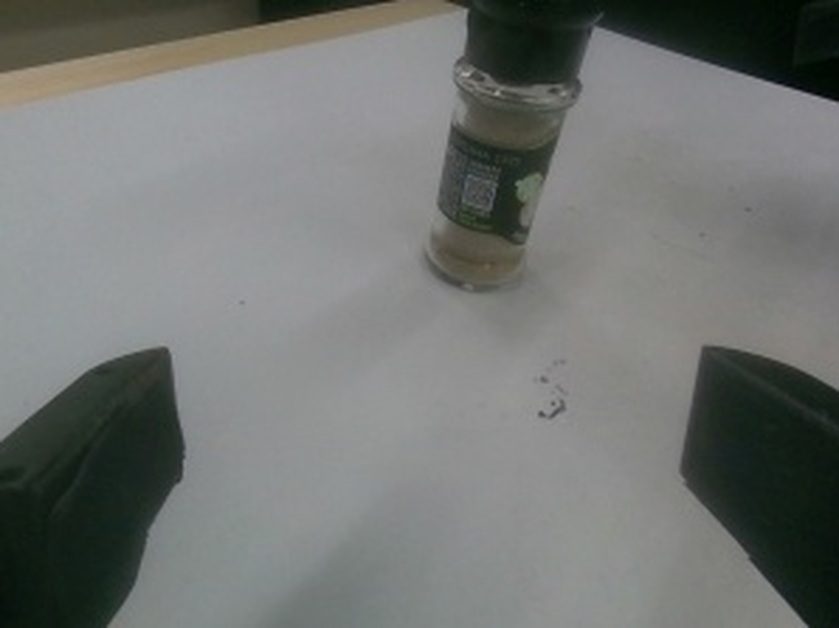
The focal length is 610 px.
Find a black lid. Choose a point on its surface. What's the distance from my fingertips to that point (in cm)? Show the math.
Where the fingertips would meet: at (424, 378), depth ≈ 11.4 cm
Black lid: at (527, 35), depth ≈ 17.8 cm
Ahead = object depth - fingertip depth = 17.8 - 11.4 = 6.4 cm
Right of the fingertips ≈ 3.6 cm
Down from the fingertips ≈ -9.6 cm
Straight-line distance = √(ahead² + right² + down²) = √(6.4² + 3.6² + (-9.6)²) = 12.1 cm
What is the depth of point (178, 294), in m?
0.22
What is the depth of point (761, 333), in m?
0.24
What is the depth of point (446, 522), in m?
0.17
